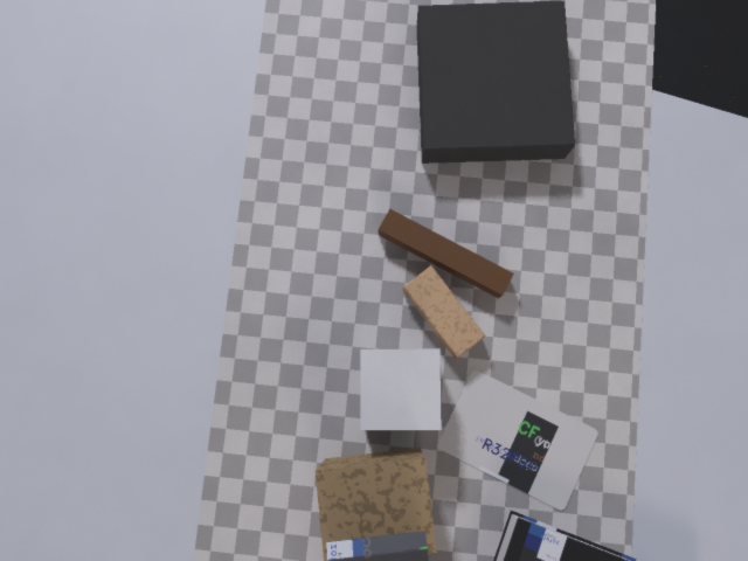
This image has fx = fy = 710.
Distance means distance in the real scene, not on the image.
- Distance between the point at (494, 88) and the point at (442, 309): 14 cm
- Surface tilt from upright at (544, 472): 90 deg
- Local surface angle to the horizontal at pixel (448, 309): 0 deg
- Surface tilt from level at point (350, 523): 0 deg
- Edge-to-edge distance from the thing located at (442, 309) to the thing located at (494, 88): 7 cm
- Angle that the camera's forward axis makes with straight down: 9 deg
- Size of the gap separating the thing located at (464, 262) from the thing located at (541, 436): 5 cm
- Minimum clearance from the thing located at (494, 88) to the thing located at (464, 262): 4 cm
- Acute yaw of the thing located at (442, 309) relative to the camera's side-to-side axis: 53 deg
